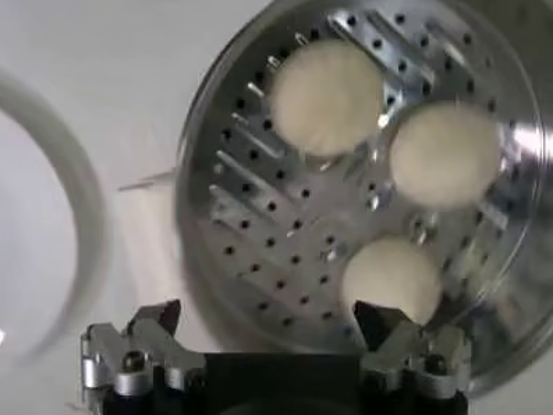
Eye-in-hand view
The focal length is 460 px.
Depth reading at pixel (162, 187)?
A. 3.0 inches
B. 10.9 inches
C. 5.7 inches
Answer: B. 10.9 inches
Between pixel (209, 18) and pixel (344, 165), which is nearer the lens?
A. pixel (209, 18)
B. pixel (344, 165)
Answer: B. pixel (344, 165)
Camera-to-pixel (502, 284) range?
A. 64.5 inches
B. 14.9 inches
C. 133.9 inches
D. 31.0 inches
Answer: B. 14.9 inches
